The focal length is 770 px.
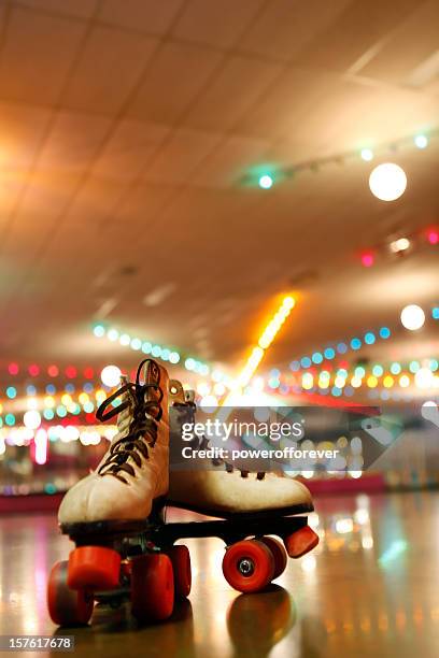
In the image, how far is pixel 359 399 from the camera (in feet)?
5.00

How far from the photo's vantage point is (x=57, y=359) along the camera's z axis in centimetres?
1274

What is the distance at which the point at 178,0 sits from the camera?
3.29 m

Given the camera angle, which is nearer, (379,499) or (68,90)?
(68,90)

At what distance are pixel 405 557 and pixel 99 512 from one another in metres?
1.22

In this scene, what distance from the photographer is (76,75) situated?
3871 mm

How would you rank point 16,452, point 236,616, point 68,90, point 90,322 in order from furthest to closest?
point 16,452, point 90,322, point 68,90, point 236,616

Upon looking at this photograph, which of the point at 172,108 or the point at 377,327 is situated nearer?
the point at 172,108

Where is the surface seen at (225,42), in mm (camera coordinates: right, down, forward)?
(28, -1346, 3635)

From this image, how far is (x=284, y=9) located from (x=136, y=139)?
154 cm

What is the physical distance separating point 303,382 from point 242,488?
13.7 meters

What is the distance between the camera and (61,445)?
423 inches

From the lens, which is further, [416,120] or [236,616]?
[416,120]

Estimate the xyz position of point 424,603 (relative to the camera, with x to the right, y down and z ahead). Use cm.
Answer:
(35, 47, 132)

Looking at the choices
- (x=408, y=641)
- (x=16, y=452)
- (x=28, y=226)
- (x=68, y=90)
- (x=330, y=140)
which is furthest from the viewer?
(x=16, y=452)

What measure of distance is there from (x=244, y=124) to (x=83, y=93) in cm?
98

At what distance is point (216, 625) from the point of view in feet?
3.90

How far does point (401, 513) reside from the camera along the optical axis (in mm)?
4652

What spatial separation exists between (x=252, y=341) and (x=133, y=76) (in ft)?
27.4

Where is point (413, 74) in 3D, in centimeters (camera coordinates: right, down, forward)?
(102, -133, 406)

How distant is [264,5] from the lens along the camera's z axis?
3355 mm

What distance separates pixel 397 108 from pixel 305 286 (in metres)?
4.34

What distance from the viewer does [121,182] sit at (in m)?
5.40
